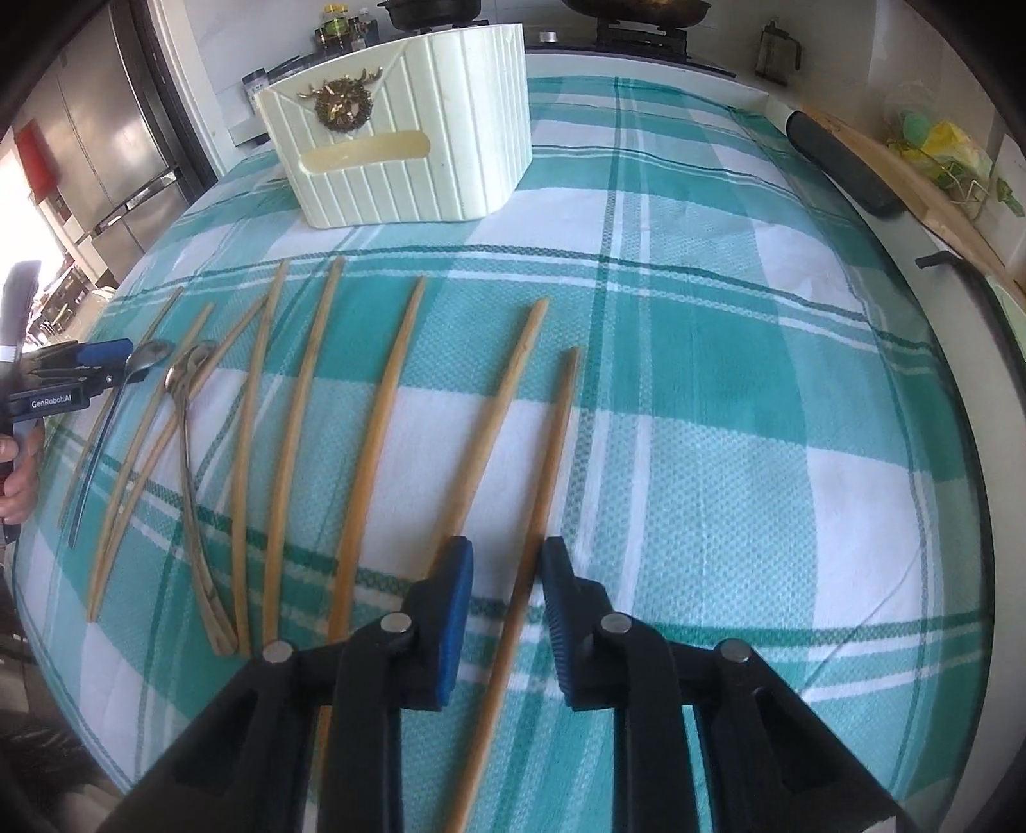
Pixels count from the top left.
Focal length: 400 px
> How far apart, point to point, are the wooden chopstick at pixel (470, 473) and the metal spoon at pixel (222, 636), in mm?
They're about 124 mm apart.
